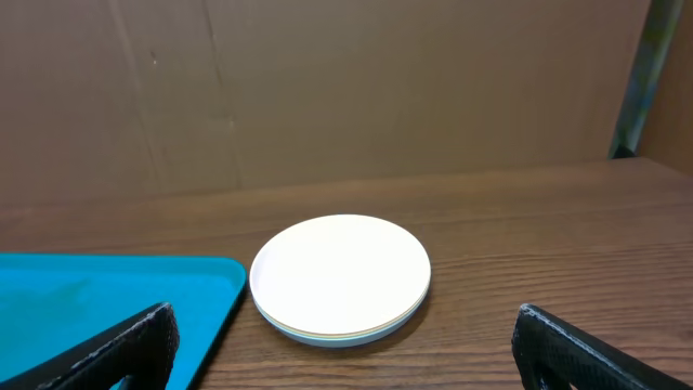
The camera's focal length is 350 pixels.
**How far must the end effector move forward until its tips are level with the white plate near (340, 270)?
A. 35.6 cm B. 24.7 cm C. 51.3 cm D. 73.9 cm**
B

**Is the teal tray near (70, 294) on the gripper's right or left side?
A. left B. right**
A

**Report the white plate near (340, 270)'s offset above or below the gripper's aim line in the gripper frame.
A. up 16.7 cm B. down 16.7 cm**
B

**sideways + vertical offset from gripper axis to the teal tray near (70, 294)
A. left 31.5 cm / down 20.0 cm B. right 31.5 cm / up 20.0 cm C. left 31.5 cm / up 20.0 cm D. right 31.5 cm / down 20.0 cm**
A

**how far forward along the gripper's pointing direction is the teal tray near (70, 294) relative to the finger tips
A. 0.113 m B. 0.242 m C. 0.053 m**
B

